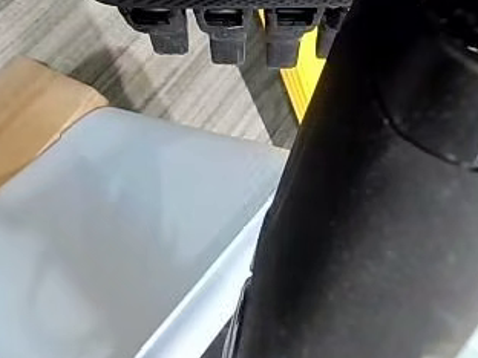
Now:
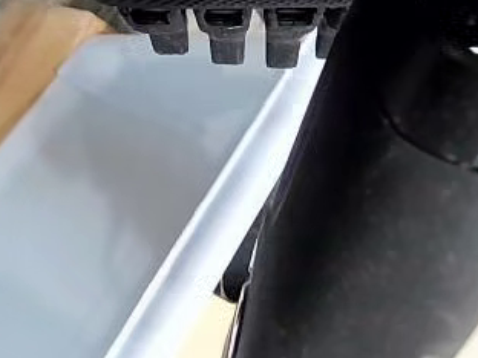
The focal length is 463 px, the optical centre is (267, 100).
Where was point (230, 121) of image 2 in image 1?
[211, 234]
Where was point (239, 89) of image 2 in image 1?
[224, 202]
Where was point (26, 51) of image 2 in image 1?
[25, 111]
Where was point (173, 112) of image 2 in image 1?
[159, 210]
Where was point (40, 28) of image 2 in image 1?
[43, 93]
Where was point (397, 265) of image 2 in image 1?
on the gripper
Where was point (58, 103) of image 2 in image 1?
[48, 172]
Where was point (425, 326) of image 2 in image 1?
on the gripper
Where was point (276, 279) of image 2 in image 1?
on the gripper
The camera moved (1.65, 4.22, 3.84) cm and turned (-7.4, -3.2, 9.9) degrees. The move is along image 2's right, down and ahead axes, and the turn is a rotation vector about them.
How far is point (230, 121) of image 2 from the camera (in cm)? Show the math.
Same point in image 1: (211, 234)
Lens distortion: small
Corrected for the turn = (211, 234) rotated by (7.4, 3.2, -9.9) degrees = (256, 176)
Disparity in y = 176 - 121 = 55 px
Pixels from centre = 176 - 100 = 76 px
Depth = (focal length × move down - pixels from centre × move ahead) / disparity = (463 × 4.22 - 76 × 3.84) / 55 = (1953.86 - 291.84) / 55 = 1662.02 / 55 = 30.2 cm
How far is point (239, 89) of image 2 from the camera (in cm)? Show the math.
Same point in image 1: (224, 202)
Lens distortion: small
Corrected for the turn = (224, 202) rotated by (7.4, 3.2, -9.9) degrees = (263, 144)
Disparity in y = 144 - 89 = 55 px
Pixels from centre = 144 - 100 = 44 px
Depth = (focal length × move down - pixels from centre × move ahead) / disparity = (463 × 4.22 - 44 × 3.84) / 55 = (1953.86 - 168.96) / 55 = 1784.9 / 55 = 32.5 cm
